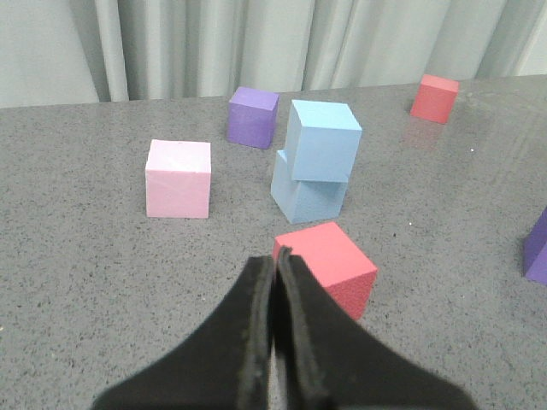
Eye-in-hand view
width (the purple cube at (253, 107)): 6.3 centimetres
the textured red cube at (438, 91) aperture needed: 6.2 centimetres
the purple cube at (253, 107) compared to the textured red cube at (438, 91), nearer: The purple cube
